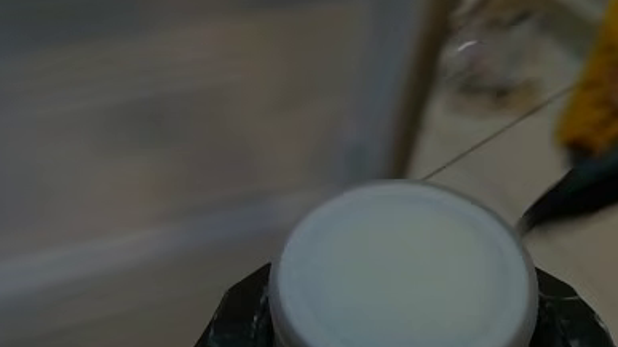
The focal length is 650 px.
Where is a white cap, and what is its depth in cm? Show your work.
Pixel: (404, 293)
Edge pixels: (272, 298), (532, 327)
Span in the image = √((532 - 272)² + (327 - 298)²) = 262 px
True span ≈ 3.3 cm
Distance = focal length × true span / span in the image = 650 × 3.3 / 262 = 8.2 cm
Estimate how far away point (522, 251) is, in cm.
8.8
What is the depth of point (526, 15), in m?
0.934
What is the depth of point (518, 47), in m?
0.924
